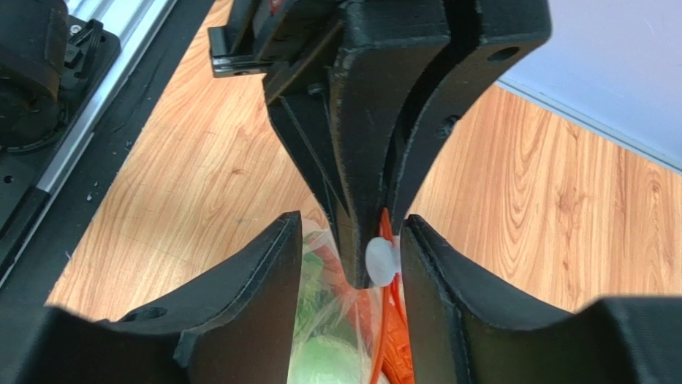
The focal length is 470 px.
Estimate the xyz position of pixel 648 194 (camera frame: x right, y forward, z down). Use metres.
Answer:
(0.370, 0.555, 0.003)

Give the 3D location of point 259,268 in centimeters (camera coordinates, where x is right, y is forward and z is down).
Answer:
(-1.7, 10.0, 1.6)

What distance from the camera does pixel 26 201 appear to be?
365 mm

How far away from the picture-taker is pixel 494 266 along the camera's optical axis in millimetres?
467

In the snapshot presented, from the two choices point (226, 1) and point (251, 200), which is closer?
point (251, 200)

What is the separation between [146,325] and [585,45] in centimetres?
57.0

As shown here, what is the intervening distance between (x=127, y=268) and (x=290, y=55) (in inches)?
12.01

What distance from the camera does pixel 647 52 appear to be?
49.7 cm

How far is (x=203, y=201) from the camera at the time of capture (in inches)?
15.95

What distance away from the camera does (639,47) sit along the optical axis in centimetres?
49.6

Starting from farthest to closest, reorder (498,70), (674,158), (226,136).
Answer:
1. (674,158)
2. (226,136)
3. (498,70)

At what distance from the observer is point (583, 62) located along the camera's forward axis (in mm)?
536

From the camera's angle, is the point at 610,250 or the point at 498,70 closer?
the point at 498,70

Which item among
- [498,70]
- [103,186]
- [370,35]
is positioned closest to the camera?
[370,35]

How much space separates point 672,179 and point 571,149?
0.496 ft

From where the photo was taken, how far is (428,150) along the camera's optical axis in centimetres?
14.3

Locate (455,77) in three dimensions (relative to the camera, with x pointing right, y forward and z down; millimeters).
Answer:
(28, 114, -28)

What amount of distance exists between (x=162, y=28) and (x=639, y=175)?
561 mm

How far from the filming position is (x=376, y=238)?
163mm

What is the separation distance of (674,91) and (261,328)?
0.619 m

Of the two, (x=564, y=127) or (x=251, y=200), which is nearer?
(x=251, y=200)

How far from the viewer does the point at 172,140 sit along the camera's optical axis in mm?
412

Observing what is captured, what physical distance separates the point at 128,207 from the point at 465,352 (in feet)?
1.227
